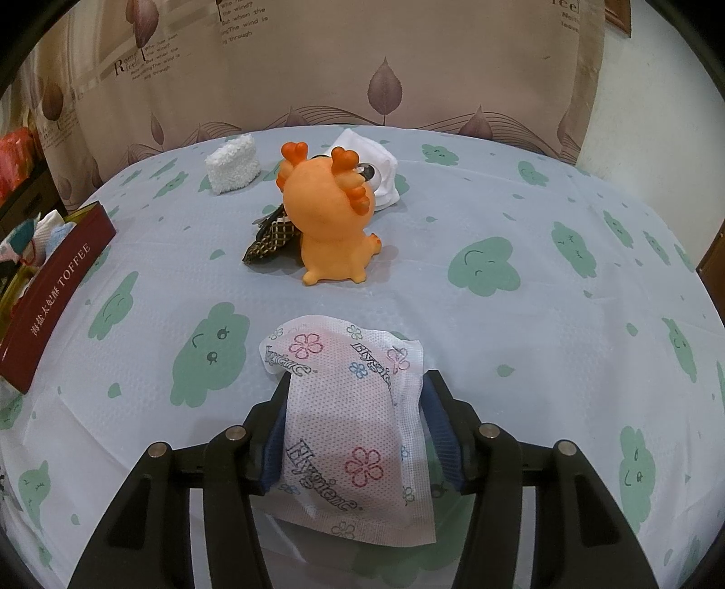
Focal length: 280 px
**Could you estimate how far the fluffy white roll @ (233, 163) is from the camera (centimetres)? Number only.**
23.2

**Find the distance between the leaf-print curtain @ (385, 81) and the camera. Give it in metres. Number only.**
0.309

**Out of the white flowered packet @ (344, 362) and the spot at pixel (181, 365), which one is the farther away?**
spot at pixel (181, 365)

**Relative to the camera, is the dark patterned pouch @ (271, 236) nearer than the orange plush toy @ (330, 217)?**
no

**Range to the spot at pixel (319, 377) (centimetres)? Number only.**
9.8

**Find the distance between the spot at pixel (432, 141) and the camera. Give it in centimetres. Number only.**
32.3

